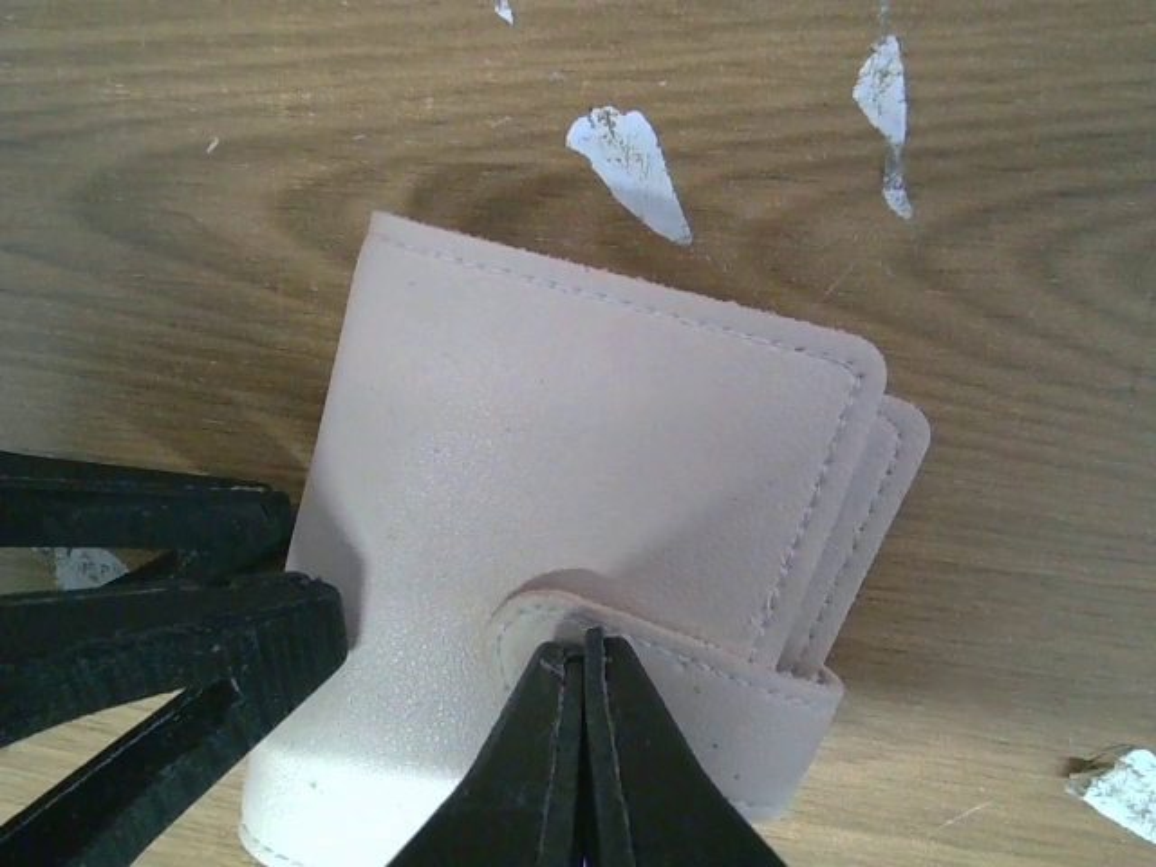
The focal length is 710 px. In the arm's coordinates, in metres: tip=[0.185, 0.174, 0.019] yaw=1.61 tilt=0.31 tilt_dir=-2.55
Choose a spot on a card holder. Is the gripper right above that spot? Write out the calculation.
Card holder: at (564, 447)
Going straight down, the gripper lands at: (603, 618)
Gap right in the image ≈ -0.003 m
Gap up in the image ≈ 0.031 m
Image right, in the arm's axes = (cos(yaw), sin(yaw)) = (cos(1.61), sin(1.61)) = (-0.039, 0.999)
Image up, in the arm's axes = (-sin(yaw), cos(yaw)) = (-0.999, -0.039)
Move = gap right × image right + gap up × image up = -0.003 × (-0.039, 0.999) + 0.031 × (-0.999, -0.039) = (-0.031, -0.004) m
New position = tip + move = (0.185, 0.174) + (-0.031, -0.004) = (0.154, 0.170) m
Length of the move = √((-0.031)² + (-0.004)²) = 0.031 m
Lined up (within 0.02 m)? 0.031 ≥ 0.02, so no
